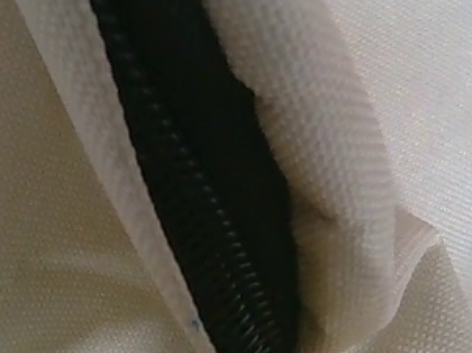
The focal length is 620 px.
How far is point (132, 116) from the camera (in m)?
0.066
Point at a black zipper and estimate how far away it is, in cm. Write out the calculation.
Pixel: (174, 127)
Edges: (124, 114), (232, 73)
Apparent size = √((232 - 124)² + (114 - 73)²) = 116 px
Physical size ≈ 1.3 cm
Depth = focal length · physical size / apparent size = 620 · 1.3 / 116 = 6.9 cm
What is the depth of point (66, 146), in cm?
10.2
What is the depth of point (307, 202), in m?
0.076
